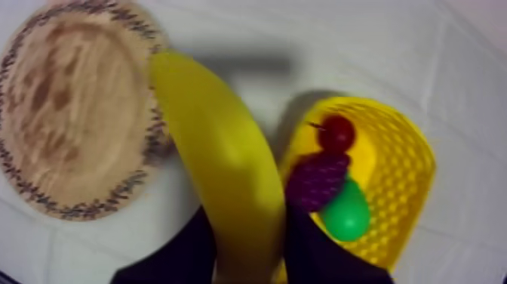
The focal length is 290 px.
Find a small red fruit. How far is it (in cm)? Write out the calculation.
Location: (336, 131)
Edge pixels: (327, 116), (344, 152)
Span in pixels = sqrt((344 - 327)^2 + (152 - 116)^2) = 40 px
True span ≈ 4.7 cm
Depth = focal length * true span / span in pixels = 290 * 4.7 / 40 = 34.1 cm
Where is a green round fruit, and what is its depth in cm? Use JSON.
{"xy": [344, 215], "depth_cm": 33.4}
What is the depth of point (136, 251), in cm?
34.6
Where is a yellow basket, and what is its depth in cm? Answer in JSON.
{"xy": [391, 170], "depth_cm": 35.9}
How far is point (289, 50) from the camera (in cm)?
35.8
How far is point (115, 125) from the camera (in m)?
0.33
